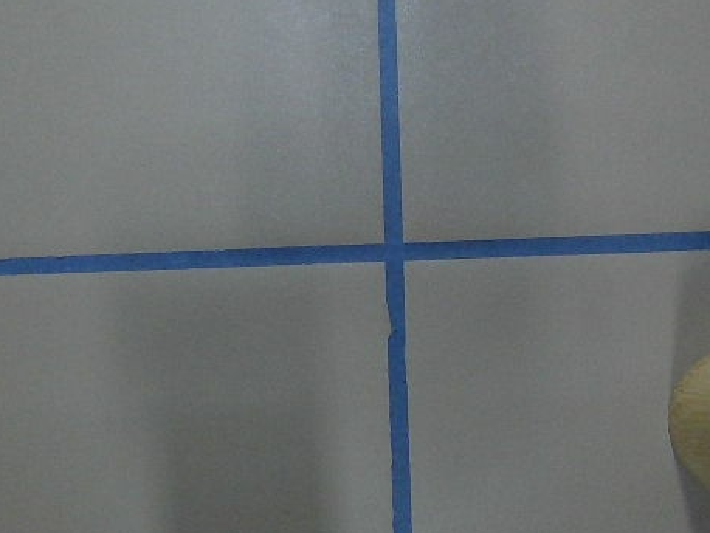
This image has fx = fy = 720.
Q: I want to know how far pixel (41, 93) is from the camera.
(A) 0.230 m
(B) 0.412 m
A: (B) 0.412 m
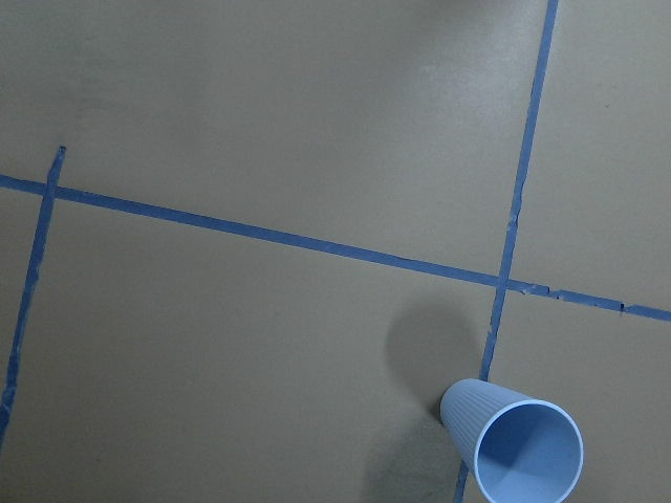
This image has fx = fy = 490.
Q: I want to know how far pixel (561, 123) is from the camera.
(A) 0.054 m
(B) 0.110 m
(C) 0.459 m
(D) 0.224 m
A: (C) 0.459 m
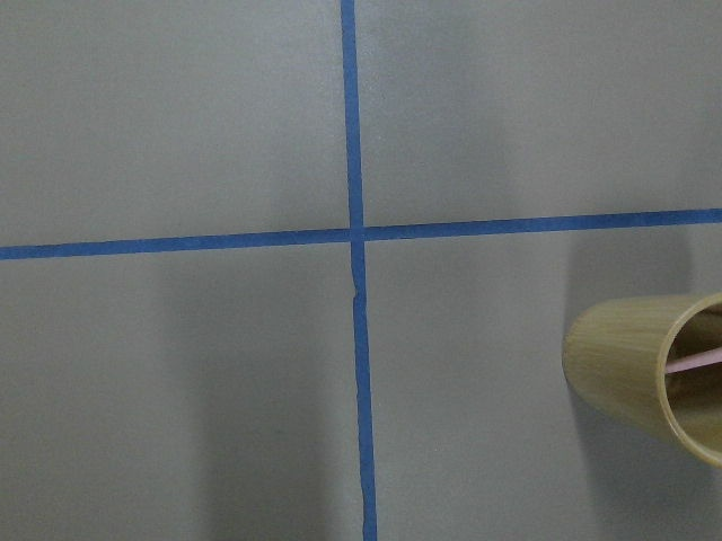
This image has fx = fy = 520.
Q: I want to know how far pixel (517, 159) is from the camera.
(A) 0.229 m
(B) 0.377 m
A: (B) 0.377 m
